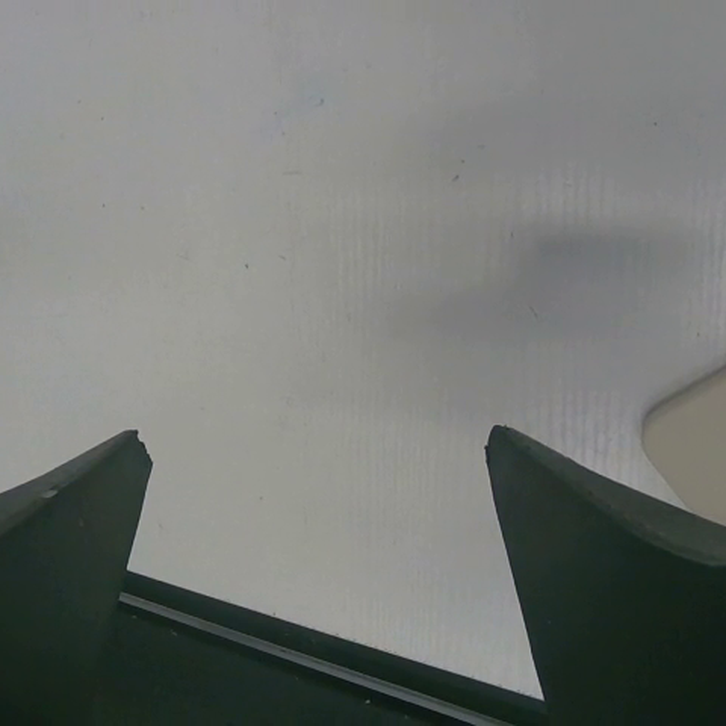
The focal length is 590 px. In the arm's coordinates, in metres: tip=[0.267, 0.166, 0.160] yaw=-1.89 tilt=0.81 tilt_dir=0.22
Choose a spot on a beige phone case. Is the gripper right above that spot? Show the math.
Beige phone case: at (722, 442)
Going straight down, the gripper lands at: (470, 348)
Gap right in the picture ≈ 0.102 m
Gap up in the picture ≈ -0.027 m
Picture right, in the arm's axes = (cos(yaw), sin(yaw)) = (cos(-1.89), sin(-1.89)) = (-0.314, -0.949)
Picture up, in the arm's axes = (-sin(yaw), cos(yaw)) = (0.949, -0.314)
Move = gap right × picture right + gap up × picture up = 0.102 × (-0.314, -0.949) + (-0.027) × (0.949, -0.314) = (-0.058, -0.088) m
Goal = tip + move = (0.267, 0.166) + (-0.058, -0.088) = (0.209, 0.078) m
Length of the move = √((-0.058)² + (-0.088)²) = 0.105 m
Lined up (within 0.02 m)? 0.105 ≥ 0.02, so no
